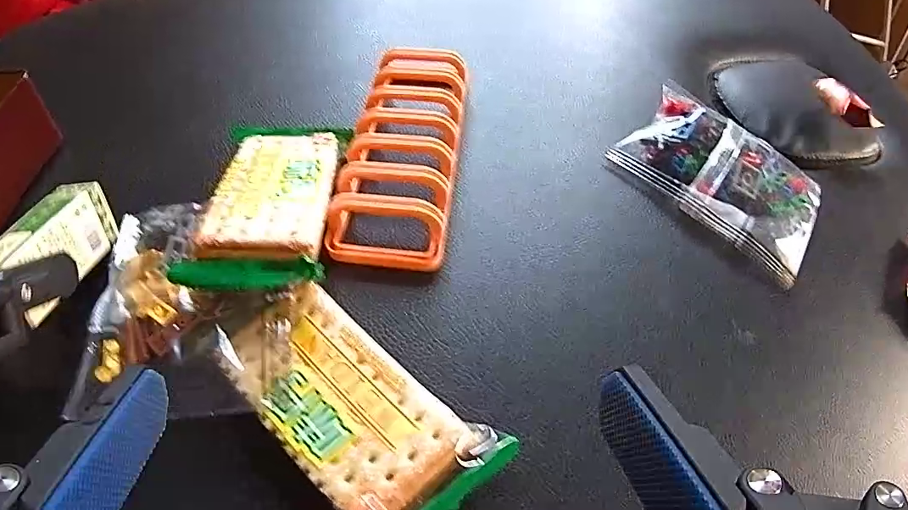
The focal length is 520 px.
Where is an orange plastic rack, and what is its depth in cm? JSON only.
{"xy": [432, 77], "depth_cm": 26.9}
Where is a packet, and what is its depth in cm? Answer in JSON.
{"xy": [720, 173], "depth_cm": 21.7}
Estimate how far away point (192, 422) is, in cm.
17.6
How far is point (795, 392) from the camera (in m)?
0.16
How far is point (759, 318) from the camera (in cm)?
18.0
